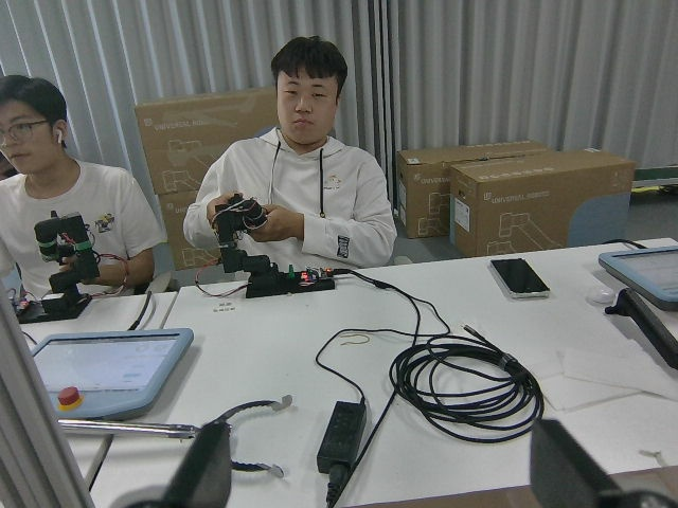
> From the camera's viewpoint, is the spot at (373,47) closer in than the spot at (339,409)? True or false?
False
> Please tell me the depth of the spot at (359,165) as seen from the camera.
Approximately 1426 mm
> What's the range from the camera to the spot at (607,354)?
Approximately 809 mm
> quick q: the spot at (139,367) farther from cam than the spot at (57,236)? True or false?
False
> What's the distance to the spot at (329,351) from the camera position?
Approximately 875 mm
